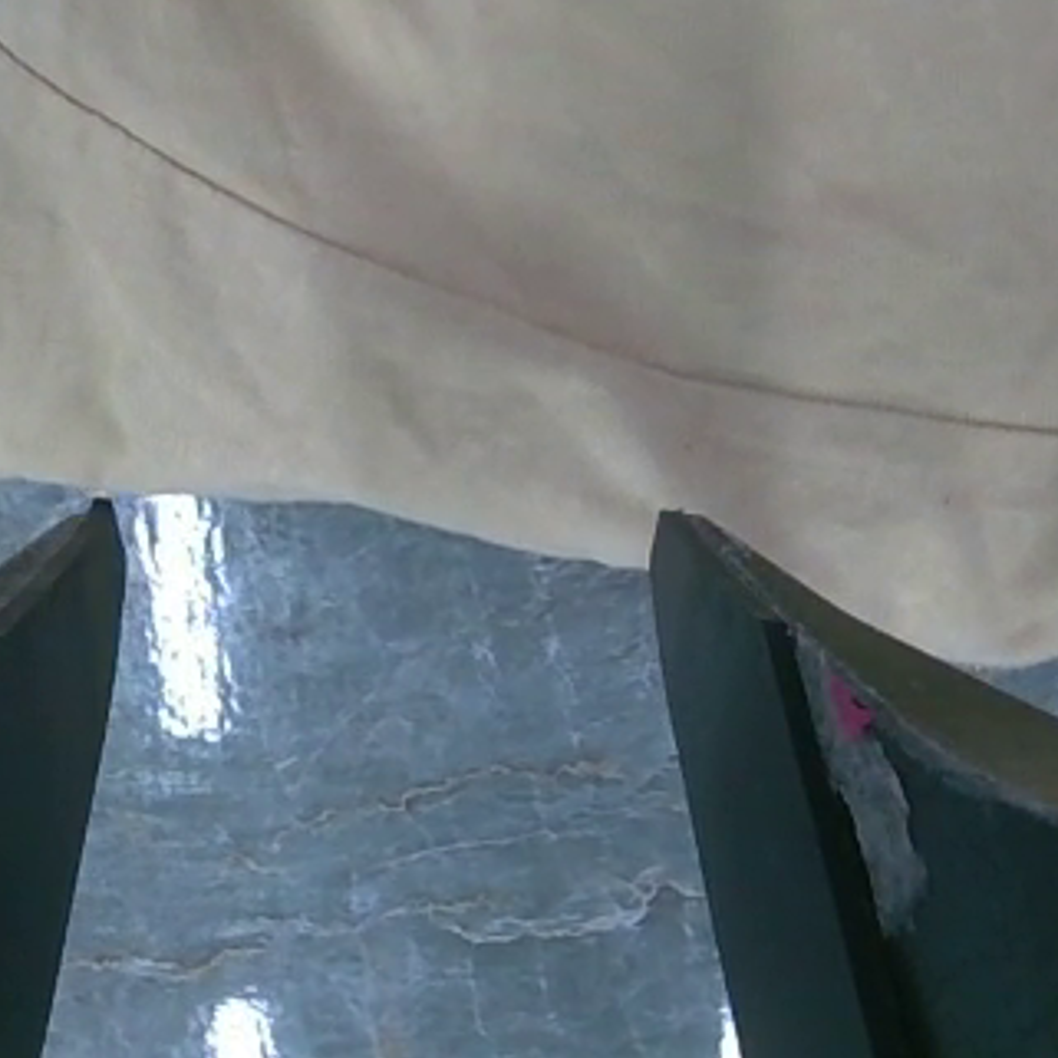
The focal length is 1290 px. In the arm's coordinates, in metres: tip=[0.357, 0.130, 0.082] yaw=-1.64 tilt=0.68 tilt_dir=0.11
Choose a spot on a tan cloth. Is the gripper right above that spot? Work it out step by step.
Tan cloth: pixel (558, 54)
Spot straight below the gripper: (436, 434)
Error right in the picture ≈ 0.017 m
Error up in the picture ≈ 0.057 m
Picture right, in the arm's axes = (cos(yaw), sin(yaw)) = (cos(-1.64), sin(-1.64)) = (-0.069, -0.998)
Picture up, in the arm's axes = (-sin(yaw), cos(yaw)) = (0.998, -0.069)
Move = error right * picture right + error up * picture up = 0.017 * (-0.069, -0.998) + 0.057 * (0.998, -0.069) = (0.056, -0.021) m
Target = tip + move = (0.357, 0.130) + (0.056, -0.021) = (0.413, 0.109) m
Distance to move = sqrt(0.056^2 + (-0.021)^2) = 0.060 m
Lined up (within 0.02 m)? 0.060 >= 0.02, so no
